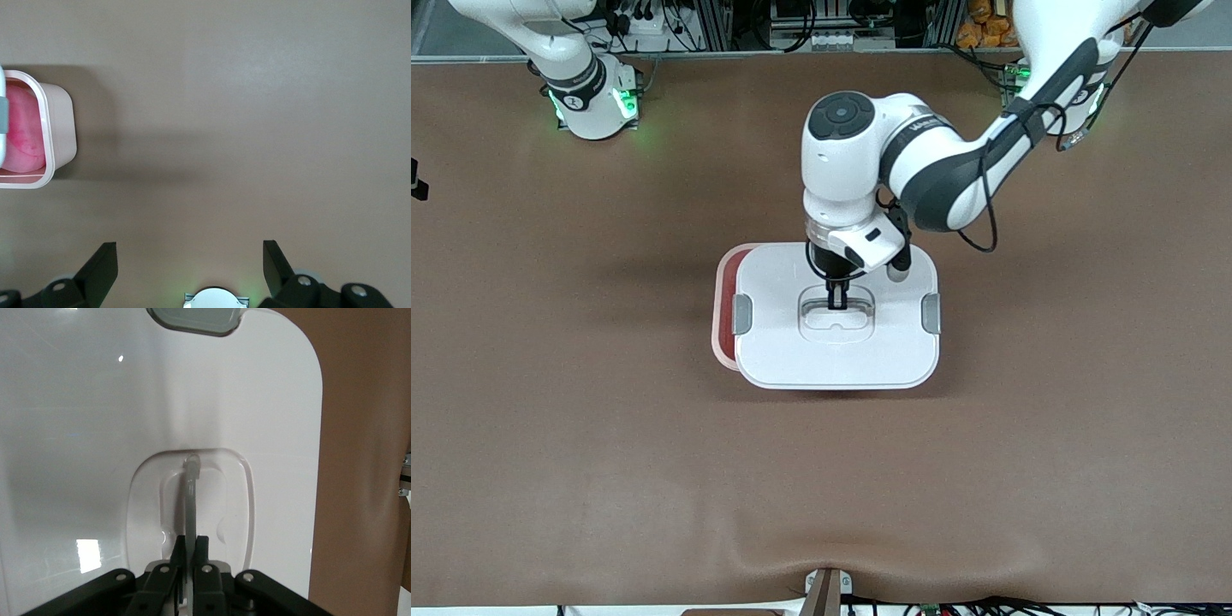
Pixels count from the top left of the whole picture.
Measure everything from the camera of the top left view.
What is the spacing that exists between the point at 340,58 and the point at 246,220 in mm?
445

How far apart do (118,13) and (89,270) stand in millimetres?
598

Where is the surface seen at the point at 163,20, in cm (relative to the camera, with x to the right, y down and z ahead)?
(-9.8, -30.4, 55.6)

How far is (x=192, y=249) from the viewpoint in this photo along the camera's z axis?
2.252 feet

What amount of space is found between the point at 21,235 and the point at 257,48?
2.687ft

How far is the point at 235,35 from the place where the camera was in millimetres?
553

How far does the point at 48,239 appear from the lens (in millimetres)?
710

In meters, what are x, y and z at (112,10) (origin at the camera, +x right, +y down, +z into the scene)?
(-0.214, -0.328, 0.558)

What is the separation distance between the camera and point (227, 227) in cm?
66.3

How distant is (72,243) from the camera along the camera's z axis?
2.323ft

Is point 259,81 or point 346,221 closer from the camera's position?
point 259,81

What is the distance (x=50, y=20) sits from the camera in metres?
0.57

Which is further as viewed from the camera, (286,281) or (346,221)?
(346,221)

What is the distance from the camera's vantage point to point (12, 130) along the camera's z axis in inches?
19.53

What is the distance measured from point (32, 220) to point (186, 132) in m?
0.51

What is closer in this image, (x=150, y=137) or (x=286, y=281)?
(x=286, y=281)

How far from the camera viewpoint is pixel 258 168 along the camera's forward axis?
2.035ft

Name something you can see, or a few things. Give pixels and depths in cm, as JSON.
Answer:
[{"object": "toy", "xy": [22, 131], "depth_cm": 50.7}, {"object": "tub", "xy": [61, 128], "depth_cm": 54.0}]
